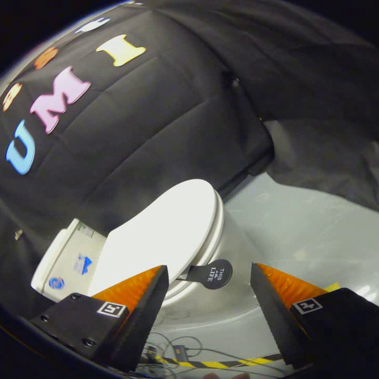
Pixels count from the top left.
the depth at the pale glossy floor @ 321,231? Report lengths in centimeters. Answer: 43.1cm
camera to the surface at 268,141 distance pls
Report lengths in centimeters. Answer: 79.6cm
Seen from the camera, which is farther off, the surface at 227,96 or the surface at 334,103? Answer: the surface at 227,96
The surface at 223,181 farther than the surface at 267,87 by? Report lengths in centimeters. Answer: 34.5cm
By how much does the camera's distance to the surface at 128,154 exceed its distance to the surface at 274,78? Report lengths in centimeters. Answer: 28.2cm
